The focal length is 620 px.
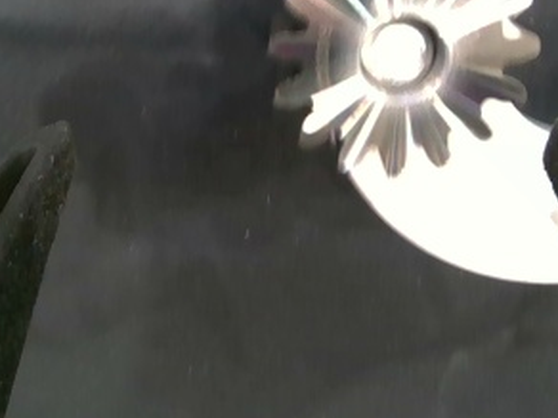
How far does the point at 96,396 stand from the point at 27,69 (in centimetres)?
11.8

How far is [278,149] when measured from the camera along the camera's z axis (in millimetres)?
169

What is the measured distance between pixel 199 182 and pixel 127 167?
21mm

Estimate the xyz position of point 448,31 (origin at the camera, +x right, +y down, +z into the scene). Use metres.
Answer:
(0.031, -0.033, 0.114)

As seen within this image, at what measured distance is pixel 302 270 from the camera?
0.19 meters

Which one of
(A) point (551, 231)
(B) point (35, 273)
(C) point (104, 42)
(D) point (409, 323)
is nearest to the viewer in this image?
(B) point (35, 273)

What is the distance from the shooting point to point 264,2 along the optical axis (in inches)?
5.86

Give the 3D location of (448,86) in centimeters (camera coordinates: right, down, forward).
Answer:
(3.2, -2.3, 11.7)

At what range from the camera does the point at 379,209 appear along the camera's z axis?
172mm

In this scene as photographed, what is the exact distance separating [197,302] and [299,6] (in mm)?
111

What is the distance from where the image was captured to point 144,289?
0.19 m

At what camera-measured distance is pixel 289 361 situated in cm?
20.9

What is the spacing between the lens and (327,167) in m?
0.17

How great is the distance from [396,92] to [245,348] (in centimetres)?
11.6

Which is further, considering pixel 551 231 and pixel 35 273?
pixel 551 231

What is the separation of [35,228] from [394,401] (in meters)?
0.15

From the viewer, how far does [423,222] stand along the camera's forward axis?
0.573 ft

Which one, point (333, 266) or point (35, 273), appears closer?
point (35, 273)

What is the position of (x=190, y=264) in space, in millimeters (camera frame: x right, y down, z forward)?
(-27, 17, 189)

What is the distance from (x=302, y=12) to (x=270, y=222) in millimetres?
79

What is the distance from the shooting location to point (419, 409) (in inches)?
8.61

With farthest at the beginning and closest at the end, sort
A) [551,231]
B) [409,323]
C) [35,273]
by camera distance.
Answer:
[409,323]
[551,231]
[35,273]

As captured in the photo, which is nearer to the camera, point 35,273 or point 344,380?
point 35,273
